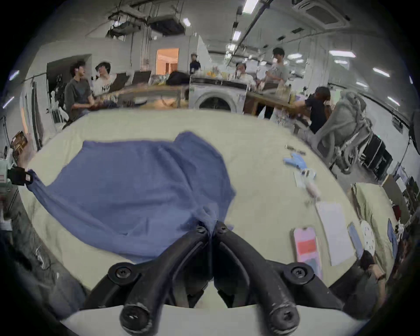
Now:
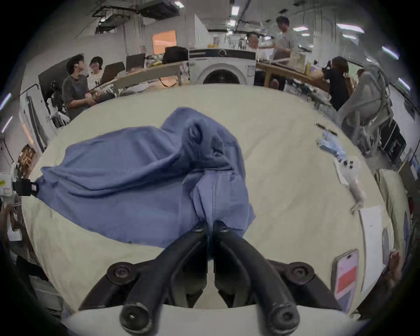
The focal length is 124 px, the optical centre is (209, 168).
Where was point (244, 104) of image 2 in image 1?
[231, 130]
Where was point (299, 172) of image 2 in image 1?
[263, 177]
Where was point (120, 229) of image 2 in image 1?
[148, 202]
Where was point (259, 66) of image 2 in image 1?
[248, 96]
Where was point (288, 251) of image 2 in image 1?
[253, 219]
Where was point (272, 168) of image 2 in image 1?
[244, 174]
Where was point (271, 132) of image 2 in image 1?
[247, 152]
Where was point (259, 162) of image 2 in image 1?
[236, 170]
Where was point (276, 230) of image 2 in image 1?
[245, 206]
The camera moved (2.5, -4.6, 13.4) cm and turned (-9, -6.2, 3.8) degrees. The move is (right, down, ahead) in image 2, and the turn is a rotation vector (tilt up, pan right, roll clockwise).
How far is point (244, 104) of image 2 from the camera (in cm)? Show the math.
In image 1: (231, 130)
Lens distortion: too large to triangulate
Estimated depth ≈ 42.6 cm
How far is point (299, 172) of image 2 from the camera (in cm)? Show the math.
In image 1: (263, 177)
Lens distortion: too large to triangulate
Estimated depth ≈ 20.8 cm
